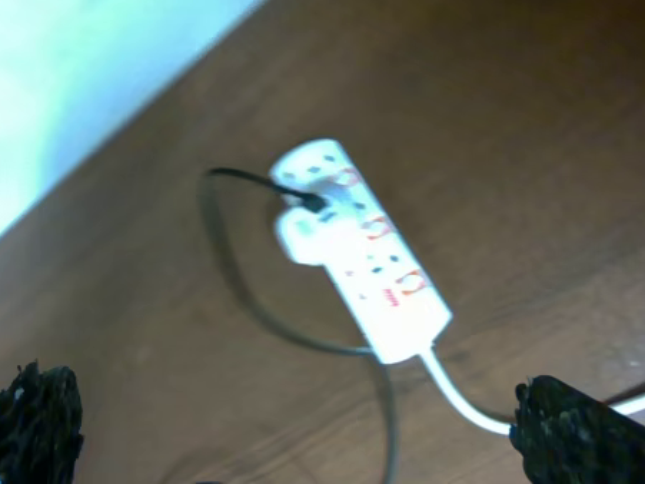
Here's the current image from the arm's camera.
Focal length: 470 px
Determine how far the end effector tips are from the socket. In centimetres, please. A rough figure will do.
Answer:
30 centimetres.
